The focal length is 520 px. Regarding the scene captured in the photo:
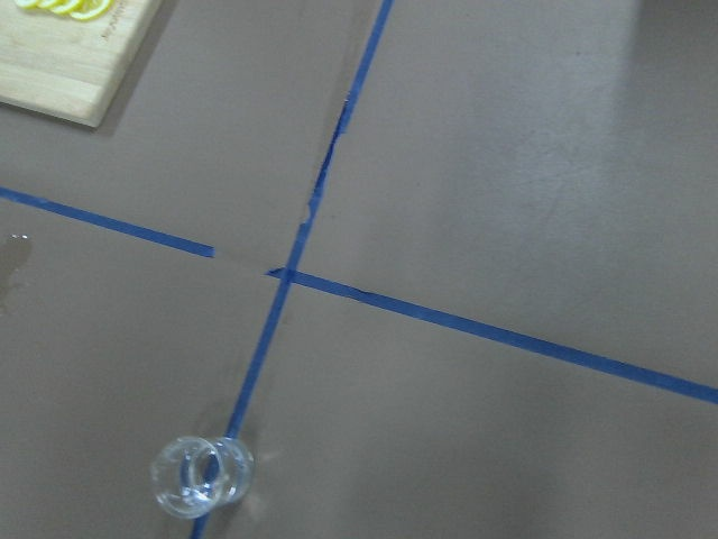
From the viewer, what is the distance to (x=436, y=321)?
0.391m

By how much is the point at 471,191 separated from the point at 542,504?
23.1 centimetres

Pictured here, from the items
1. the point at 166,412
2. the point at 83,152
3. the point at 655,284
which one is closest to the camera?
the point at 655,284

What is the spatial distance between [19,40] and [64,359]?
341 millimetres

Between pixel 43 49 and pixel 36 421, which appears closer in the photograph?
pixel 36 421

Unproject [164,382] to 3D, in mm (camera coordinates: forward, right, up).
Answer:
(421, -159, -93)

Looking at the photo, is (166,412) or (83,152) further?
(83,152)

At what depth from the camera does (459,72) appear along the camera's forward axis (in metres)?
0.444

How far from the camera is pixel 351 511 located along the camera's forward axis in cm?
36.7

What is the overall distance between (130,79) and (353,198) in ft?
0.885

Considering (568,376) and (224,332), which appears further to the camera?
(224,332)

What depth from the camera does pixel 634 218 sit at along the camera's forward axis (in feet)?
1.257

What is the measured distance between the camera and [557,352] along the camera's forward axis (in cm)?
36.9

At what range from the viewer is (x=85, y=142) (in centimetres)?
50.4

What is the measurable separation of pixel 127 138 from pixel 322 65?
7.82 inches

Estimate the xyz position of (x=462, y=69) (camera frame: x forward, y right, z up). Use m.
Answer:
(0.445, 0.088, 0.170)

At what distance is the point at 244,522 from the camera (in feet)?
1.245

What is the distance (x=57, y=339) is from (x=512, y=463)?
1.267 ft

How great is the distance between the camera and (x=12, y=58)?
52.9cm

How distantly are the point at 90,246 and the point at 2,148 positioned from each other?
0.535 ft

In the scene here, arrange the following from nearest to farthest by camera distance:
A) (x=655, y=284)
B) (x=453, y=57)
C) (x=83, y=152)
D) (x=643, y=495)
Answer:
(x=643, y=495)
(x=655, y=284)
(x=453, y=57)
(x=83, y=152)

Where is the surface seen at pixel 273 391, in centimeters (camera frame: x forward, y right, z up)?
(40.1, -6.7, -9.6)

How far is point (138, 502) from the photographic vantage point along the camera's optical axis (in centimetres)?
39.9
